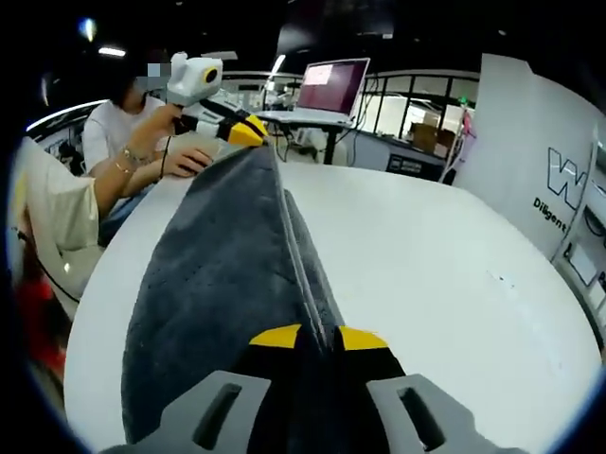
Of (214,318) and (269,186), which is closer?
(214,318)

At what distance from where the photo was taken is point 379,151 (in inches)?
77.45

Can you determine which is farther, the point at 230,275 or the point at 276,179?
the point at 276,179

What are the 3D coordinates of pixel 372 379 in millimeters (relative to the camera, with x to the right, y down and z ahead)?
(23, 56, 60)

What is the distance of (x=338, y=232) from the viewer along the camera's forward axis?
0.28m

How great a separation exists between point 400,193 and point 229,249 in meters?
0.44

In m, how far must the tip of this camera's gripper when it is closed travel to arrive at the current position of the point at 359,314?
0.06

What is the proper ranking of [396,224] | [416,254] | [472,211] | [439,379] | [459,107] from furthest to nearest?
[459,107]
[472,211]
[396,224]
[416,254]
[439,379]

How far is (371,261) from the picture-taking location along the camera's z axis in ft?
0.77

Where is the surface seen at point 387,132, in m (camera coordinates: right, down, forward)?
(1.602, -2.228, 3.734)

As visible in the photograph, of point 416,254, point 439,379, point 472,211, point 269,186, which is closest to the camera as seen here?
point 439,379

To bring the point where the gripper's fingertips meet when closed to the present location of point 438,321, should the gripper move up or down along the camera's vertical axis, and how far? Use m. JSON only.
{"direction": "down", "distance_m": 0.035}

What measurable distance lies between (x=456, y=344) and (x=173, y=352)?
246 mm

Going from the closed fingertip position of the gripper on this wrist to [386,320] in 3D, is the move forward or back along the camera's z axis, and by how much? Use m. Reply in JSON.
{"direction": "forward", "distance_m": 0.039}

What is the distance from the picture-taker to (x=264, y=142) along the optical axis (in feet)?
0.86

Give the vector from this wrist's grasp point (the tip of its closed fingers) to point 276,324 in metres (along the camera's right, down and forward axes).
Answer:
(-0.037, 0.006, -0.001)

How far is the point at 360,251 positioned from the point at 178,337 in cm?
21.8

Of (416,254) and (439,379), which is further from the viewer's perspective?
(416,254)

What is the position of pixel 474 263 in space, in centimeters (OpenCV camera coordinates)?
(28.1, 4.9, 26.5)

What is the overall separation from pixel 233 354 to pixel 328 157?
0.81 meters

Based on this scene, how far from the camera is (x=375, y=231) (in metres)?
0.30

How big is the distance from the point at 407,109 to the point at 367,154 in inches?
86.39

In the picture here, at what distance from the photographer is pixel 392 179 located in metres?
0.57

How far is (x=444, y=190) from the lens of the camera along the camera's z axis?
632mm

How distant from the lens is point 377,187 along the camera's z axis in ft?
1.55

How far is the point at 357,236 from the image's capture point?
27.5cm

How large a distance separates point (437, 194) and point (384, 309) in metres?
0.55
